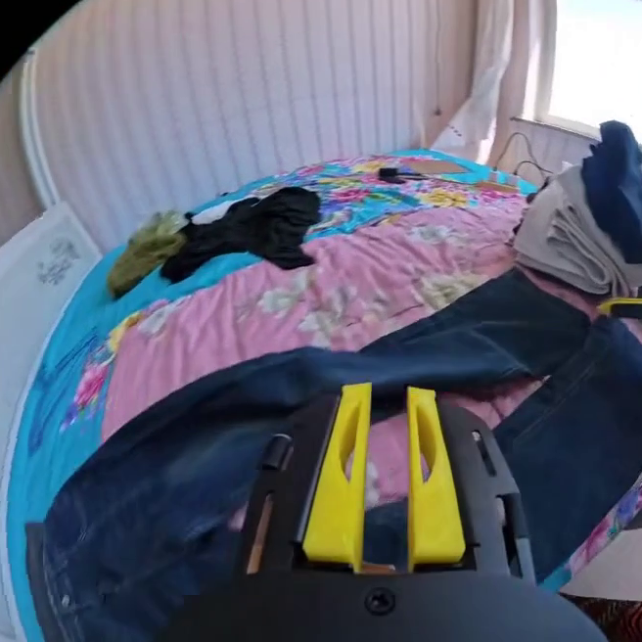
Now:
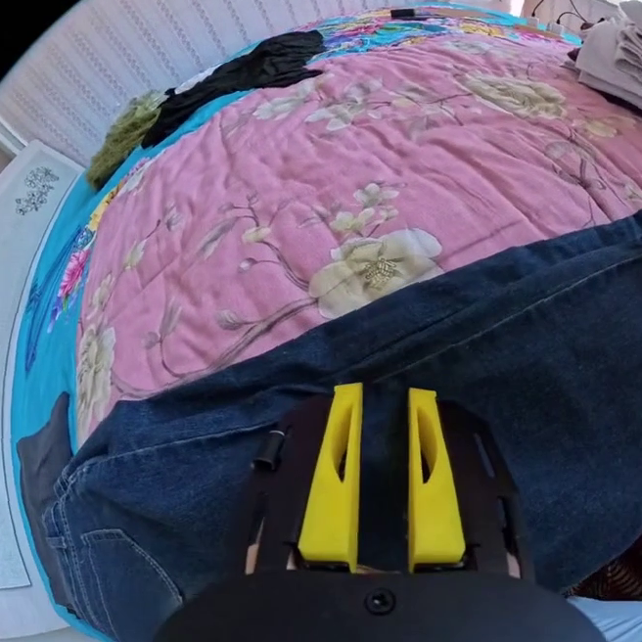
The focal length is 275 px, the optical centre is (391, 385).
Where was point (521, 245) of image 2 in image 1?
hidden
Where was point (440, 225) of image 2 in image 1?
[379, 455]
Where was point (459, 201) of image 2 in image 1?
[393, 433]
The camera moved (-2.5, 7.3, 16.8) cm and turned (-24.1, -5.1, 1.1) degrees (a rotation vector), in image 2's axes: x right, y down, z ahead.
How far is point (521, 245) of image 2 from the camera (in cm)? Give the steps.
In image 1: hidden, so can't triangulate
Estimated depth ≈ 20.1 cm
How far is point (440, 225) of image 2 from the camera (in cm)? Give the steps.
In image 1: (379, 455)
Lens distortion: too large to triangulate
Estimated depth ≈ 21.1 cm
